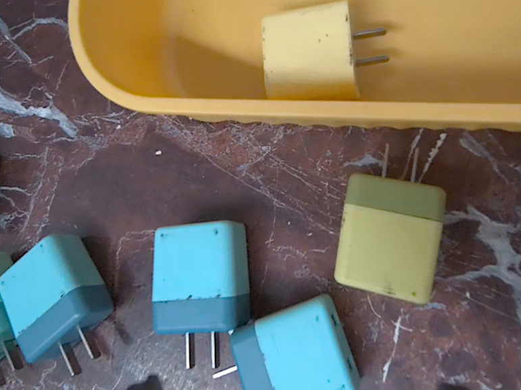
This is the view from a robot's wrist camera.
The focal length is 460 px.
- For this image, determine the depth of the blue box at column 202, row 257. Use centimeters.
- Roughly 20.9cm.
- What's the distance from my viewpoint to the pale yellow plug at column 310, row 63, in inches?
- Looks like 8.2in.
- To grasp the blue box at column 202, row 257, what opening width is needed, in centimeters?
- The blue box at column 202, row 257: about 4.4cm.
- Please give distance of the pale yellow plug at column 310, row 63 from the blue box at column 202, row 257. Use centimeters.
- Approximately 9.6cm.
